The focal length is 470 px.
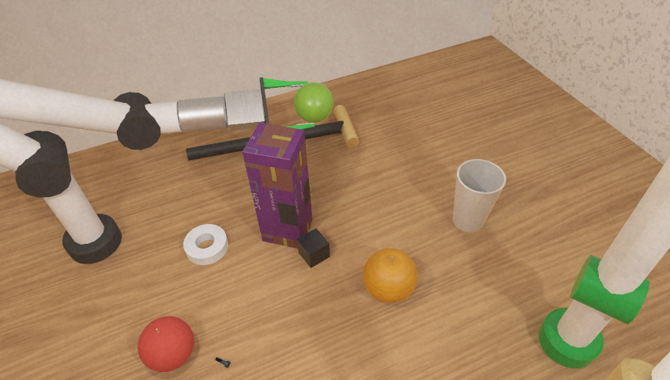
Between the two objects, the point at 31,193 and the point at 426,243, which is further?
the point at 426,243

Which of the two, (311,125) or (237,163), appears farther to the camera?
(237,163)

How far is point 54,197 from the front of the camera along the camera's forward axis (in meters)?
0.689

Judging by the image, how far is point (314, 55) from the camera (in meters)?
2.774

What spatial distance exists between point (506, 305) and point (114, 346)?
1.925ft

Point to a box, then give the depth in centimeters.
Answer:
(279, 183), 68.6 centimeters

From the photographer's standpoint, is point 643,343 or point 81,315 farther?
point 81,315

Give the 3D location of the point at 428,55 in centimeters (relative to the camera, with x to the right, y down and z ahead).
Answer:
(23.6, -33.8, 119.0)

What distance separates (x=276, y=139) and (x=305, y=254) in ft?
0.662

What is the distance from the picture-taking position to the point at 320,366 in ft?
2.179

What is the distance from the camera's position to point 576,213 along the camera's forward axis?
2.750ft

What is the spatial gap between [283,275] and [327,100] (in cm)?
29.9

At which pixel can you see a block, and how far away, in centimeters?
(313, 248), 75.4 centimeters

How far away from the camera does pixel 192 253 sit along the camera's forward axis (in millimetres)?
775

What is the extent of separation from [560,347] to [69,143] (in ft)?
7.679

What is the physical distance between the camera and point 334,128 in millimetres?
978

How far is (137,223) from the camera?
0.845 metres

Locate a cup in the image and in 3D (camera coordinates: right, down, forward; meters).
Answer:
[472, 201], at (0.218, 0.018, 0.746)

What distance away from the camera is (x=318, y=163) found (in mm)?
938

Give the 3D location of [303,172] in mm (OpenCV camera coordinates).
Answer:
(-49, -27, 720)
